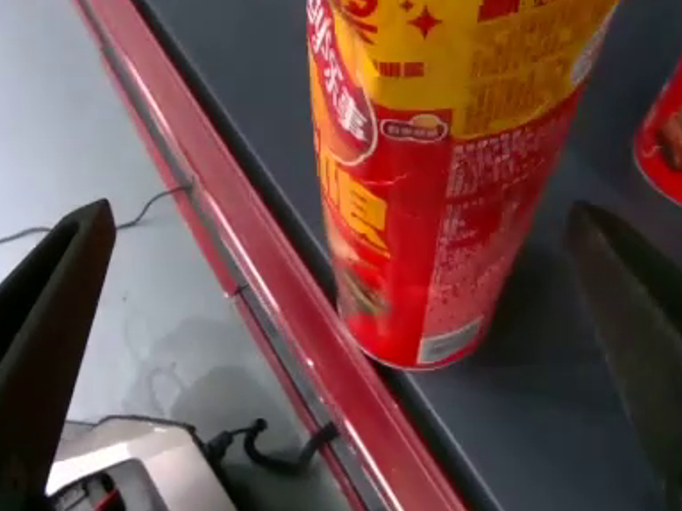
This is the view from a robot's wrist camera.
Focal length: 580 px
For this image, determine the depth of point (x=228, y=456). 111.7 centimetres.
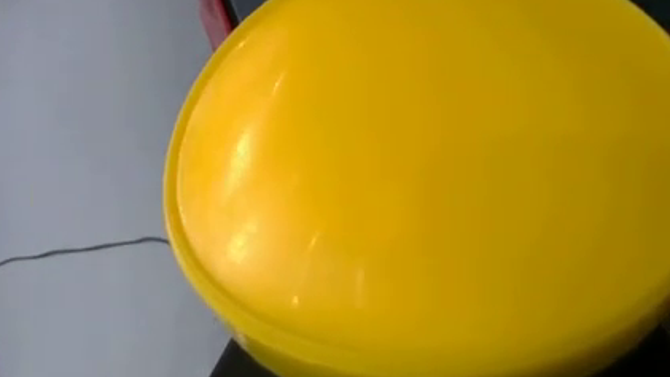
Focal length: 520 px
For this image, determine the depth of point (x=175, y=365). 123.1 centimetres.
